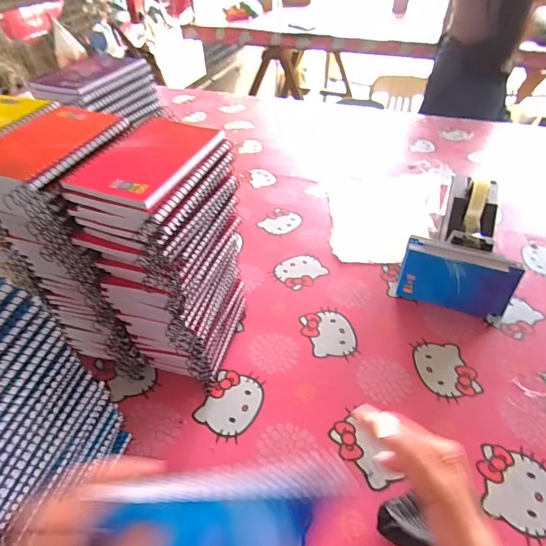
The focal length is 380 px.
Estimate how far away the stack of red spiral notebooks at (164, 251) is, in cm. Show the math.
Opposite edges: (157, 116), (205, 386)
Real span ≈ 30.8 cm
Span in the image = sqrt((205 - 157)^2 + (386 - 116)^2) = 274 px
Depth = focal length * real span / span in the image = 380 * 30.8 / 274 = 42.7 cm
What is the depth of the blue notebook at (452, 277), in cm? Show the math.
Opposite edges: (401, 263), (514, 292)
Real span ≈ 16.9 cm
Span in the image = sqrt((514 - 401)^2 + (292 - 263)^2) = 117 px
Depth = focal length * real span / span in the image = 380 * 16.9 / 117 = 54.9 cm
